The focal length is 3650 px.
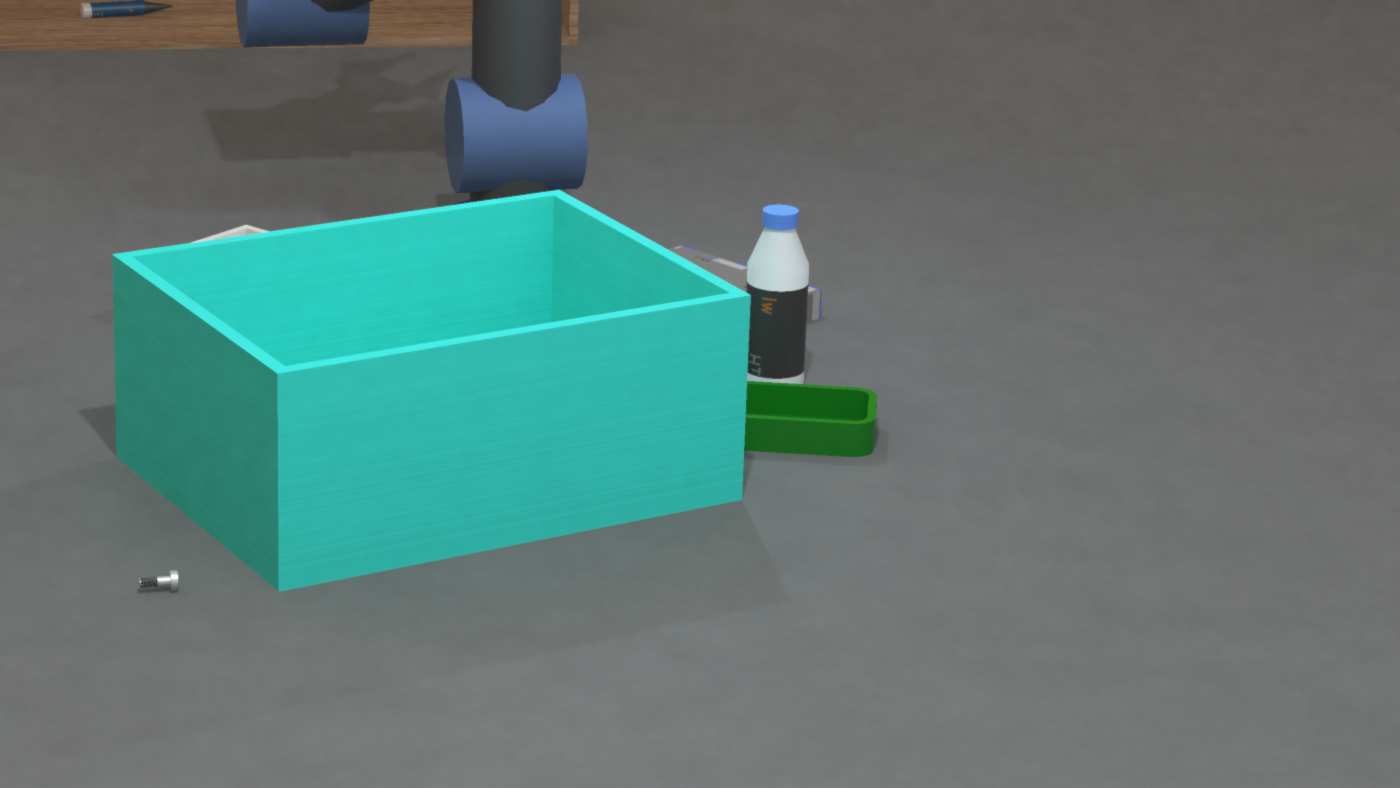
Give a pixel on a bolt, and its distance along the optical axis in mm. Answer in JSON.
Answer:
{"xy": [162, 581], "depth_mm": 2651}

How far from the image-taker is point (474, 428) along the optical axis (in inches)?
106.67

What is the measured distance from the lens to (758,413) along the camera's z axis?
119.57 inches

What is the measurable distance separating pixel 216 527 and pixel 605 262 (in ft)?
1.376

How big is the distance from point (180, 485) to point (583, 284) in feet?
1.322

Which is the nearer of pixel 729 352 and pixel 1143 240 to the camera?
pixel 729 352

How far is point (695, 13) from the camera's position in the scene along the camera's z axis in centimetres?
429.0

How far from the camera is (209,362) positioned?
2.709m

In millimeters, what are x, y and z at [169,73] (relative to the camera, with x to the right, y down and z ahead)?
(-577, -349, 3964)

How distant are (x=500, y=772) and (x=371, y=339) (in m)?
0.663

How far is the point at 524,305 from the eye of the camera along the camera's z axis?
304.8 centimetres

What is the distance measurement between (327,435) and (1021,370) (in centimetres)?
76.1

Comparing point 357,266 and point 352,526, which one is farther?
point 357,266

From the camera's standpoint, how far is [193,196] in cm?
355.3

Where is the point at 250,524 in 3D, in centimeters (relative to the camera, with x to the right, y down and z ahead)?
(-33.2, 9.6, 269.0)

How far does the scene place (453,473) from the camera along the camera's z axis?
2712 mm

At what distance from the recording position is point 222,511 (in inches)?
107.56
